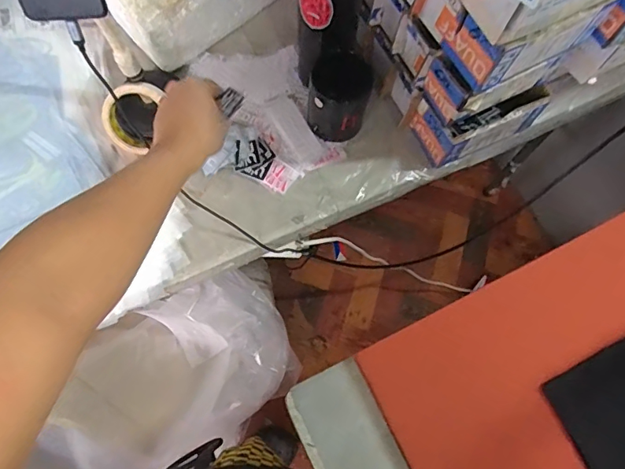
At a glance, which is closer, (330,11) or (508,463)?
(508,463)

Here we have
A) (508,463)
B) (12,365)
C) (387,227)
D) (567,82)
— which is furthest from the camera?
(387,227)

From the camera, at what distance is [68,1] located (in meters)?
0.426

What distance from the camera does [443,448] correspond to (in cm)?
43.9

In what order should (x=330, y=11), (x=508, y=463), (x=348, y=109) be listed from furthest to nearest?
(x=348, y=109)
(x=330, y=11)
(x=508, y=463)

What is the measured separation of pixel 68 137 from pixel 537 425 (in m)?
0.670

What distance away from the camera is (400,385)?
459mm

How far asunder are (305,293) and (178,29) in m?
0.864

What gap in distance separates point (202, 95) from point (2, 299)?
301mm

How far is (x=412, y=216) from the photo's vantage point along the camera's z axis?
1481 millimetres

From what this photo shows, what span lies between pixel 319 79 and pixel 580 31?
0.980 feet

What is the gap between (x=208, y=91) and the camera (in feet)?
1.710

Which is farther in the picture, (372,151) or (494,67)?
(372,151)

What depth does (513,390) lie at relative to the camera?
1.468 ft

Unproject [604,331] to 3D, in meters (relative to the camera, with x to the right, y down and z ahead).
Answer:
(0.284, 0.095, 0.458)

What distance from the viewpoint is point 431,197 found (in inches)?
58.05

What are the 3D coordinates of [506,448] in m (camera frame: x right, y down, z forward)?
(0.177, 0.195, 0.430)

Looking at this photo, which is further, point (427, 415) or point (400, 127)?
point (400, 127)

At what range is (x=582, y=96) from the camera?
693mm

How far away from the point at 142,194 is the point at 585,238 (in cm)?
44.4

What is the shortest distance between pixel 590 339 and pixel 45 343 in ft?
1.520

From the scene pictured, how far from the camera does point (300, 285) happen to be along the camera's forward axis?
4.481 ft

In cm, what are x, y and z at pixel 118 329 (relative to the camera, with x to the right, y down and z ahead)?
(-40.6, 19.9, 98.5)
